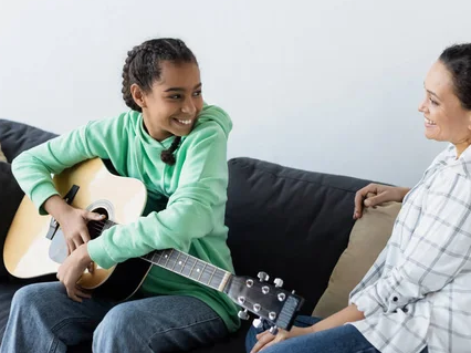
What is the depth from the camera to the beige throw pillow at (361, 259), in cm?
226.6
